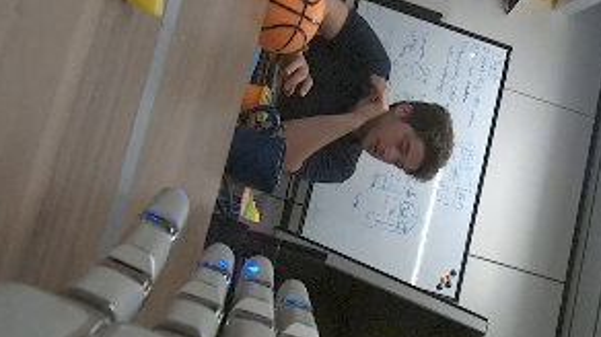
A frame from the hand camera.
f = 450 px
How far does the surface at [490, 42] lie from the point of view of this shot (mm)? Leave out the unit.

2171

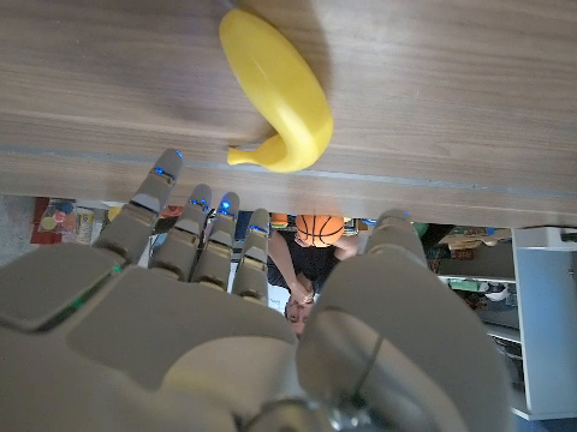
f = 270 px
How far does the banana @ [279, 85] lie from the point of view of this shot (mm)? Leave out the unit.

135

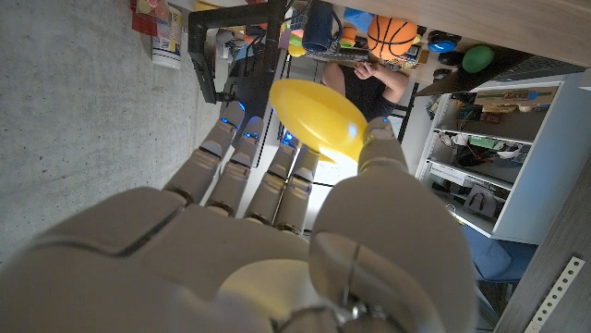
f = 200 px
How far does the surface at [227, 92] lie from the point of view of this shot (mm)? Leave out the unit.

929

